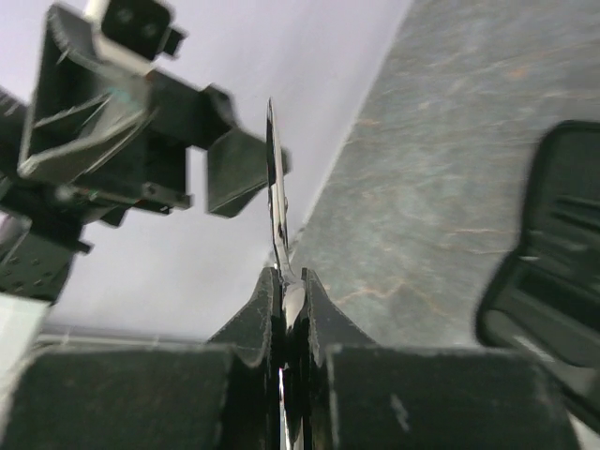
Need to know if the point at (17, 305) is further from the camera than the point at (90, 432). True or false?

True.

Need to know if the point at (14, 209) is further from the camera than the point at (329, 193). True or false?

False.

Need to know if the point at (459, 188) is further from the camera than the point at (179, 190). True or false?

True.

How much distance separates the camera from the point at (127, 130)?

14.8 cm.

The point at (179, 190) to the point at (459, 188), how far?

31.0 cm.

